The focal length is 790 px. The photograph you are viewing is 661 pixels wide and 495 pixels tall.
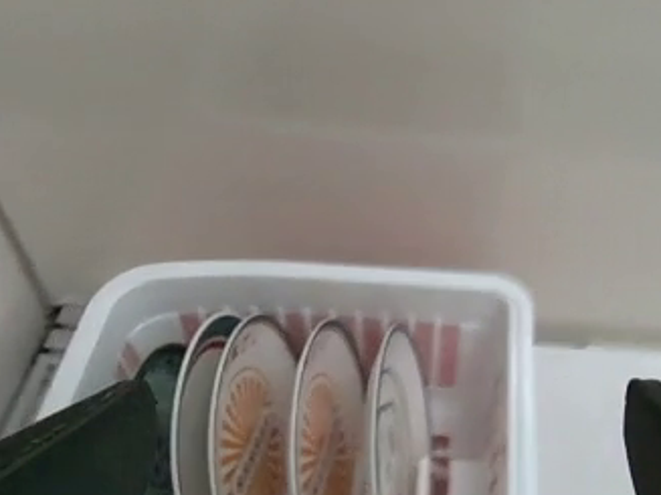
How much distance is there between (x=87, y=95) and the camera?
61.0cm

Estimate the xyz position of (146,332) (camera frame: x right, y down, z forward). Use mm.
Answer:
(-137, 65, 610)

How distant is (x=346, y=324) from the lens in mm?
606

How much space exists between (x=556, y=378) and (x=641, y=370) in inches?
3.11

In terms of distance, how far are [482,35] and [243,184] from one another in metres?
0.230

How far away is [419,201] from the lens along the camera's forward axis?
0.624 meters

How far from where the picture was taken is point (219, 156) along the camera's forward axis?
62.9 centimetres

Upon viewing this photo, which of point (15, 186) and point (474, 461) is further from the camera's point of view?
point (15, 186)

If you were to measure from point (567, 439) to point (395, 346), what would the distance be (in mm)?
206

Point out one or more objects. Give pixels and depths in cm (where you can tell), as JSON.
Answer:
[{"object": "dark green plate", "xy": [160, 489]}, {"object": "white patterned plate", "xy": [399, 457], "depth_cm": 54.0}, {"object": "plates", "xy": [300, 453], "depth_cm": 48.9}, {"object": "pale pink dish rack", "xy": [510, 419], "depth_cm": 48.6}]

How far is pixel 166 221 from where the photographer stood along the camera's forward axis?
27.32 inches

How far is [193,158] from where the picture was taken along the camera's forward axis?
2.086 ft

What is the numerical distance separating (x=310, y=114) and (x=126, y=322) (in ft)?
0.660

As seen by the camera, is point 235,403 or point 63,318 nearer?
point 235,403

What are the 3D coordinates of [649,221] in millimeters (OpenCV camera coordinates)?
(248, -21, 597)

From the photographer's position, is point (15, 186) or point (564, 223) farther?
point (15, 186)

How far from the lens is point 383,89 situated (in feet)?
1.828

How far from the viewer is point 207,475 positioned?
0.488 m
